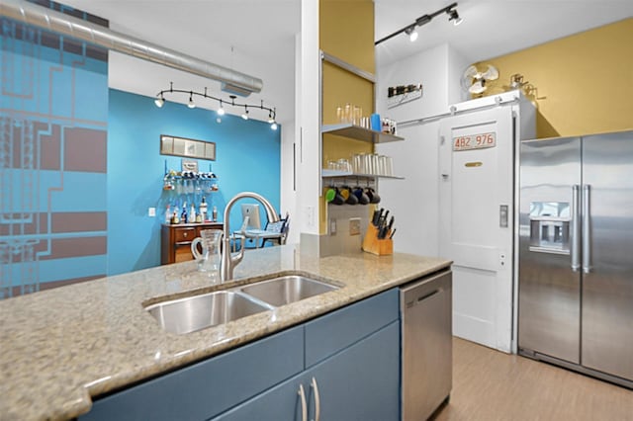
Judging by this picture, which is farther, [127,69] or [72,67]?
[127,69]

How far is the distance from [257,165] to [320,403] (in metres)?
5.63

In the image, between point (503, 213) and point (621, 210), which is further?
point (503, 213)

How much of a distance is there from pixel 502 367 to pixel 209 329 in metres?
2.53

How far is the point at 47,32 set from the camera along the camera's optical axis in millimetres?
2547

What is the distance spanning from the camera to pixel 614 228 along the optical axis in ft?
7.03

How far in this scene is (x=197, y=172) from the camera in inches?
213

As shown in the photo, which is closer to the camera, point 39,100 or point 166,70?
point 39,100

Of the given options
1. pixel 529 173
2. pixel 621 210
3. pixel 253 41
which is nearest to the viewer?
pixel 621 210

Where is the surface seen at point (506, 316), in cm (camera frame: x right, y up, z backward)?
(167, -93, -262)

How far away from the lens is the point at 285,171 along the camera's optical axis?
666 cm

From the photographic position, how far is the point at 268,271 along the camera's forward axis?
5.23 ft

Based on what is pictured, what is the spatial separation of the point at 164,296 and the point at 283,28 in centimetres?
280

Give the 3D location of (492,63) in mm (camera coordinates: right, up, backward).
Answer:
(2007, 1679, -3414)

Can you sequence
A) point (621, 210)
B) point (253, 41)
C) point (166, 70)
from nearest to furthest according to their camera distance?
point (621, 210)
point (253, 41)
point (166, 70)

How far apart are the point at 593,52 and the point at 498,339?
9.34ft

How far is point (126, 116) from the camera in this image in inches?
185

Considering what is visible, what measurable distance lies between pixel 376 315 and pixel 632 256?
2.08 metres

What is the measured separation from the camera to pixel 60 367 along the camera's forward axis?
2.22 ft

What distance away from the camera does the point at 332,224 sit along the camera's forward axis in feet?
6.96

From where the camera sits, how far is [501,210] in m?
2.63

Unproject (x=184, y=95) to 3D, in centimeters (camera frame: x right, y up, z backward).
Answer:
(-214, 187, -485)

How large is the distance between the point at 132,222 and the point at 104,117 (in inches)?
93.3
